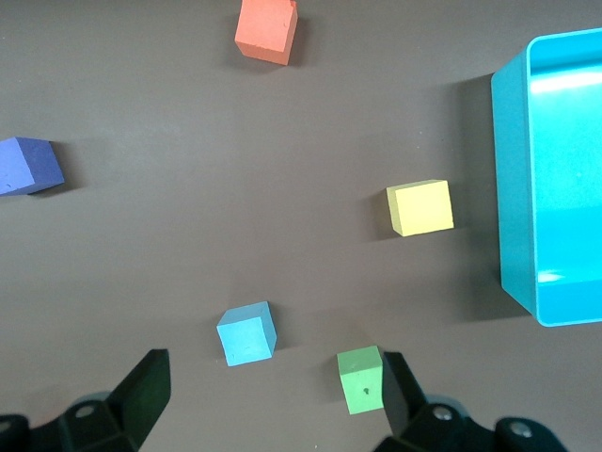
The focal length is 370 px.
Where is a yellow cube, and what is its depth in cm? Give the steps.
Location: (419, 204)
Endpoints: (416, 183), (424, 233)
Size in pixels = sqrt((424 - 416)^2 + (233 - 183)^2) = 51 px
Physical size ≈ 6.3 cm
Depth = focal length * physical size / size in pixels = 370 * 6.3 / 51 = 45.7 cm
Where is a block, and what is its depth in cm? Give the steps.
Location: (245, 329)
Endpoints: (221, 340), (273, 328)
Size in pixels = sqrt((273 - 221)^2 + (340 - 328)^2) = 53 px
Physical size ≈ 7.4 cm
Depth = focal length * physical size / size in pixels = 370 * 7.4 / 53 = 51.7 cm
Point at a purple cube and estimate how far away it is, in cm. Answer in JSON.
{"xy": [30, 169], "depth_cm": 45.7}
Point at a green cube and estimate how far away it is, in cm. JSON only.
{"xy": [360, 366], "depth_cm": 49.6}
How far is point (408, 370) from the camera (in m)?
0.132
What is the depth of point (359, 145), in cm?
49.4
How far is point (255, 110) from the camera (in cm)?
49.1
